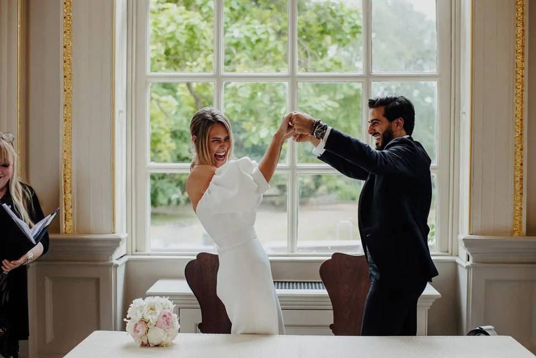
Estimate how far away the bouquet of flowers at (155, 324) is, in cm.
210.2
